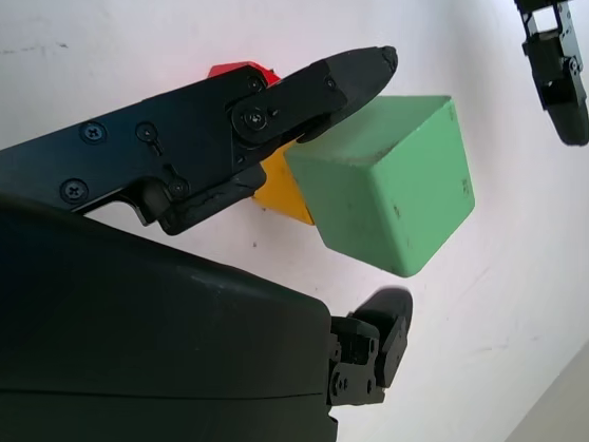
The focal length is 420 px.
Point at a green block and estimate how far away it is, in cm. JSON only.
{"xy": [384, 181], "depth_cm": 12.4}
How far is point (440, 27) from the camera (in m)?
0.350
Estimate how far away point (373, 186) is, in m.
0.124
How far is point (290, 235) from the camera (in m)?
0.296
